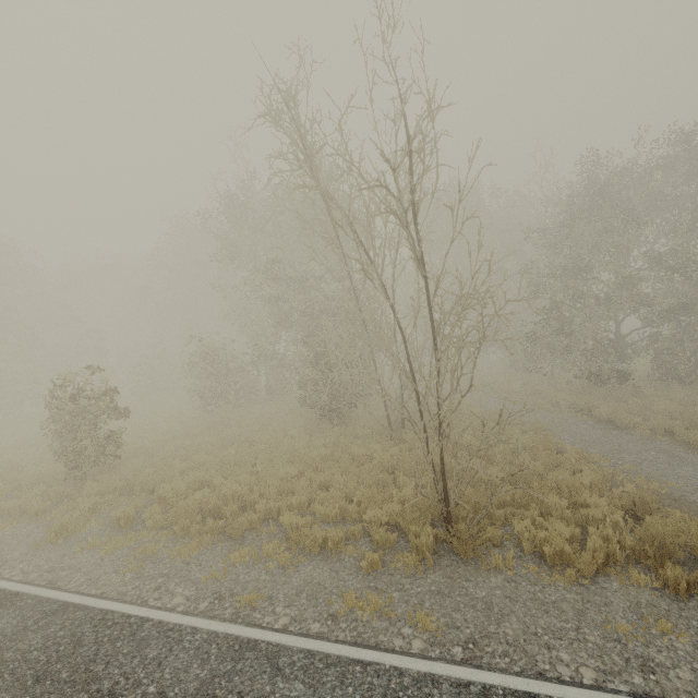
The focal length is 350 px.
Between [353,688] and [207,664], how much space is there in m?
1.91

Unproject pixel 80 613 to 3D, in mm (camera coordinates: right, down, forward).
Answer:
(-4267, 4198, 5539)

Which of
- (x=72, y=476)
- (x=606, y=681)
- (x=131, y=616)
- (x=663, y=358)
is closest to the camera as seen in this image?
(x=606, y=681)

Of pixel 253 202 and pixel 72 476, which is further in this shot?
pixel 253 202

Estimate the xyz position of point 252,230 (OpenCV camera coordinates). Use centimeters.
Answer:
(-556, -682, 2011)

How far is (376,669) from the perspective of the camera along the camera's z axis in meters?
4.23

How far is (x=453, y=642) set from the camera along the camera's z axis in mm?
4668

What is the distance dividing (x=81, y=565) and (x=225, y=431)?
924cm

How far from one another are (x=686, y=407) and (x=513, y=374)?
11705mm

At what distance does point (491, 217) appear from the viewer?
2612cm

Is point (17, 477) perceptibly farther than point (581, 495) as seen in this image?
Yes

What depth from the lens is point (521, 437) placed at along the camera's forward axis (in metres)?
11.4

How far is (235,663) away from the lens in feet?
14.6

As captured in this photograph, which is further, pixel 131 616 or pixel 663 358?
pixel 663 358

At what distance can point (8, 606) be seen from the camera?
580 cm

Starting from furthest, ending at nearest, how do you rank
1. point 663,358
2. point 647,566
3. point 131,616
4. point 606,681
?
point 663,358 → point 647,566 → point 131,616 → point 606,681

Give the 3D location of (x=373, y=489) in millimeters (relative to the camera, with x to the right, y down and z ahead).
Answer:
(580, 3313, 8250)

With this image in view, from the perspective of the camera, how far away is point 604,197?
1520 cm

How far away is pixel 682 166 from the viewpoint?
15.7 metres

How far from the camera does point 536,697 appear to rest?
3777mm

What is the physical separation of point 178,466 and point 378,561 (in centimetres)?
853

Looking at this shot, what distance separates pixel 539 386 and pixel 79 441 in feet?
74.9
